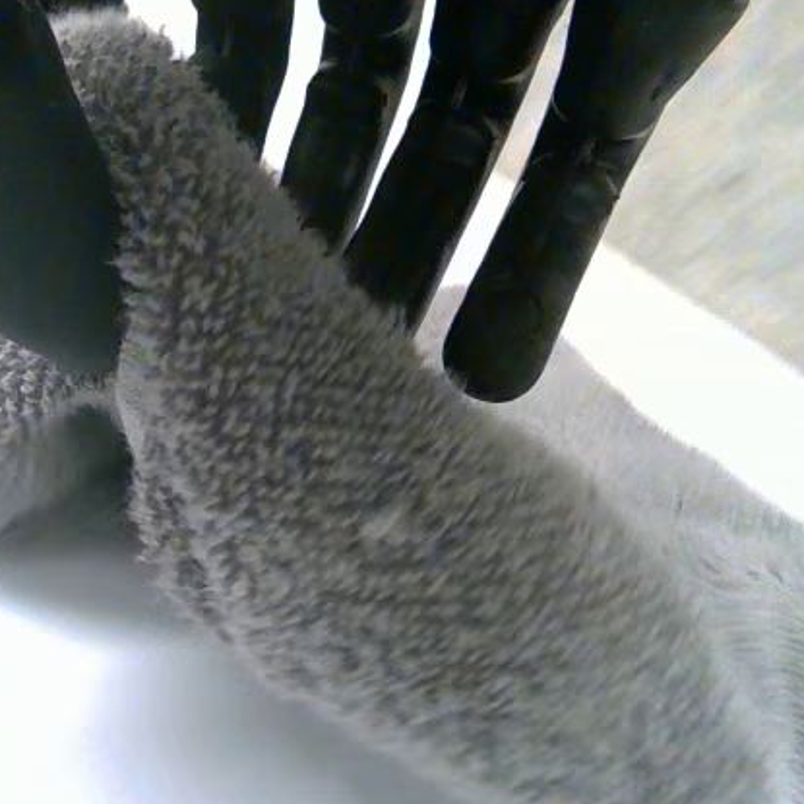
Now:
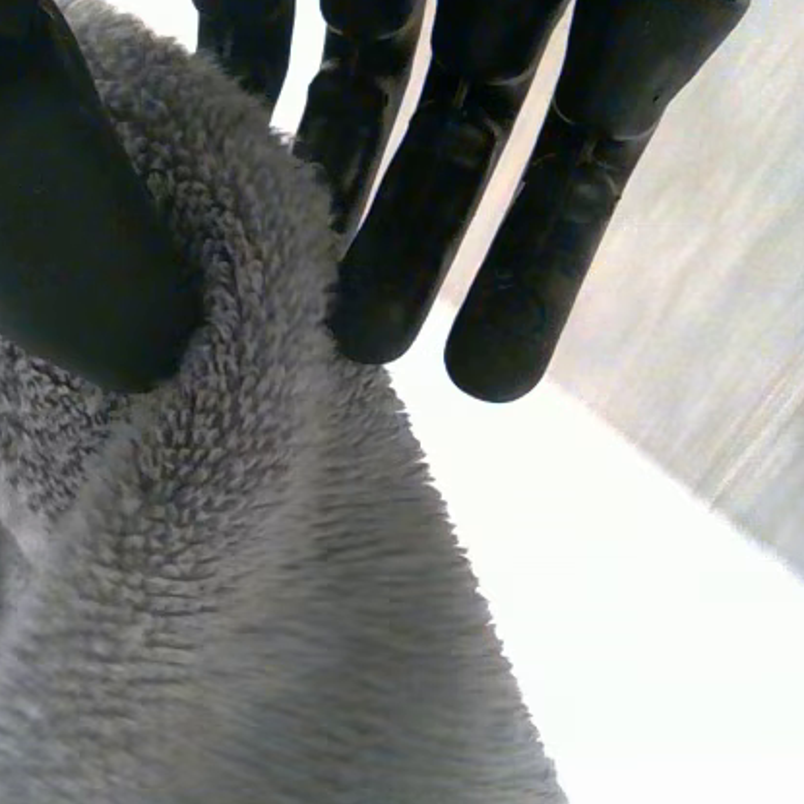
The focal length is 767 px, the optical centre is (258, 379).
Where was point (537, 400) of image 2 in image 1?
[691, 317]
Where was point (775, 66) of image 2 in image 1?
out of view
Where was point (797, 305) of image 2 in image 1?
out of view
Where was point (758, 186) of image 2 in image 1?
out of view
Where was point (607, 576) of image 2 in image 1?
[802, 487]
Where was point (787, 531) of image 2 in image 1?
out of view
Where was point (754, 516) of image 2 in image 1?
out of view
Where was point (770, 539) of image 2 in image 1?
out of view
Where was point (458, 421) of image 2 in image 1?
[610, 328]
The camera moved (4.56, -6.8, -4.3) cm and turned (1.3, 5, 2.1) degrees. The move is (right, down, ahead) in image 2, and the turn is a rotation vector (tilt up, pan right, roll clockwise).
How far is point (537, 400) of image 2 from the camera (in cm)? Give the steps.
Match in image 1: (691, 317)
Lens distortion: small
Without the rotation = (691, 317) rotated by (-1.3, -5, -2.1) degrees = (604, 323)
Shift in y = 323 - 400 = -77 px
Pixels from centre = 323 - 379 = -56 px
Depth = (focal length · move down - pixels from centre · move ahead) / shift = (767 · (-6.8) - (-56) · (-4.3)) / (-77) = (-5215.6 - 240.8) / (-77) = -5456.4 / (-77) = 70.9 cm
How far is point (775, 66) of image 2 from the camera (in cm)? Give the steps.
Match in image 1: out of view, so can't triangulate
Estimated depth ≈ 55.3 cm
